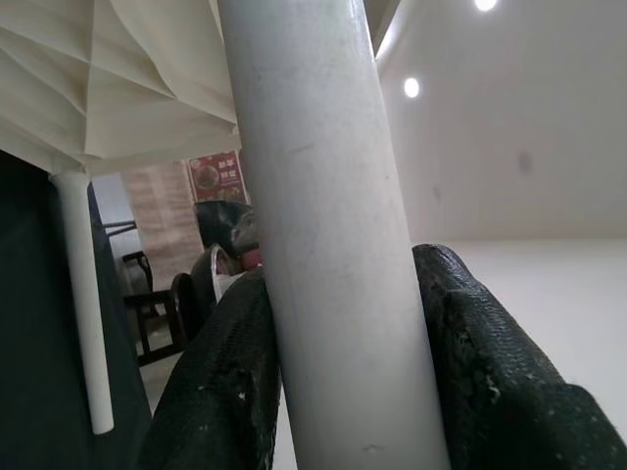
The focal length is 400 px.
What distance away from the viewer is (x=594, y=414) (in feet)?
0.17

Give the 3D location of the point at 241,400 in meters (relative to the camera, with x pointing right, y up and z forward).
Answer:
(-0.011, -0.025, 0.059)

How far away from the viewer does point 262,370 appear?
0.211 feet

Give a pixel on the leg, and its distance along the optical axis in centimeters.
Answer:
(323, 196), 6.9 centimeters

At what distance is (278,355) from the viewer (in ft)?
0.25

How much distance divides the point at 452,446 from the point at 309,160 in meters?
0.05

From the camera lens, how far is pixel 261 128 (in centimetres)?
7.3

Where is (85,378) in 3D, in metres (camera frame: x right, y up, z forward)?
(-0.317, -0.206, 0.555)

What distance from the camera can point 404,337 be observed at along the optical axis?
68mm

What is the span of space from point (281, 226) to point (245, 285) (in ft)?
0.05

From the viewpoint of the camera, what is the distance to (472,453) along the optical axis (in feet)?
0.20

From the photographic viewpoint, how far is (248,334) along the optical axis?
6.7 cm

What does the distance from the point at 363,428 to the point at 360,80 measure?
61 mm

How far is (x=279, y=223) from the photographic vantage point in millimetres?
71
